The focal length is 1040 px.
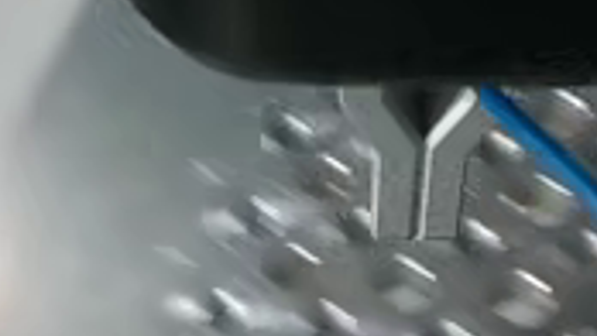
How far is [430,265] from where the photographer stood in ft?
0.58

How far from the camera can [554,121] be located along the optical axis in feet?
0.62

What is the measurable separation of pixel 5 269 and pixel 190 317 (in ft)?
0.13

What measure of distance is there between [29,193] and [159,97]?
0.03m

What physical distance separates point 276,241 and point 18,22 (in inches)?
3.83

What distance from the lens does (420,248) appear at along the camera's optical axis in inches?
7.07

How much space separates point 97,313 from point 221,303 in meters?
0.02

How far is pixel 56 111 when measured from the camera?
8.70 inches

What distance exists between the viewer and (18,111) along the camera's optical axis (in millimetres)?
226

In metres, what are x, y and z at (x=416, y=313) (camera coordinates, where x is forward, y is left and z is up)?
(0.172, -0.020, -0.024)

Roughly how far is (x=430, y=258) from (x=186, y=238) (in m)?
0.04

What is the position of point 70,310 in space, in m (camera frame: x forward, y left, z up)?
(0.188, 0.041, -0.025)

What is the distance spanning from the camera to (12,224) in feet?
0.67

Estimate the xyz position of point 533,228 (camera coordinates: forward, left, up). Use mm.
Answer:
(177, -40, -10)

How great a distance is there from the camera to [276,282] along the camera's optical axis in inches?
7.16

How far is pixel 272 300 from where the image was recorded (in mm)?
180

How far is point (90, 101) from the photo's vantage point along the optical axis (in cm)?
22.0
